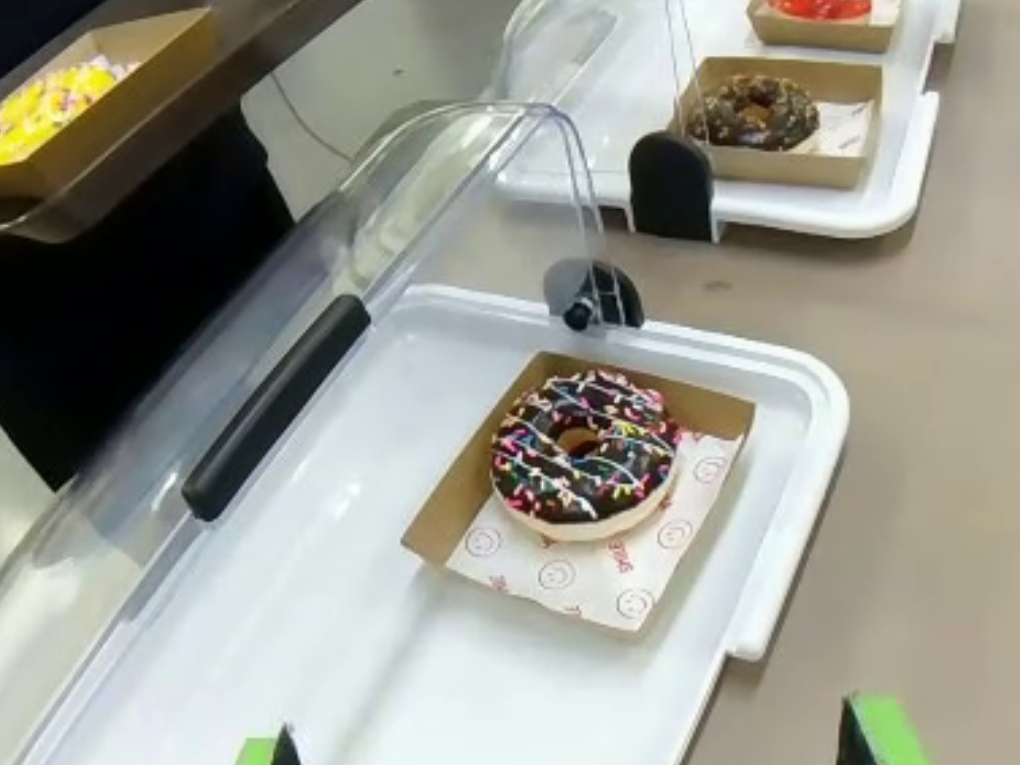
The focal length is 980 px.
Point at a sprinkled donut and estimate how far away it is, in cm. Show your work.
Location: (583, 452)
Edges: (493, 455), (675, 455)
Size in the image = 675 - 493 = 182 px
Physical size ≈ 8.9 cm
Distance = focal length · physical size / size in the image = 980 · 8.9 / 182 = 47.9 cm
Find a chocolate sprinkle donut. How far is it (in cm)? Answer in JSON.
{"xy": [756, 112], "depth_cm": 66.1}
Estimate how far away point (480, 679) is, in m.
0.440
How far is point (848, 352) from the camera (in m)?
0.539
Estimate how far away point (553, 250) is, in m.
0.544
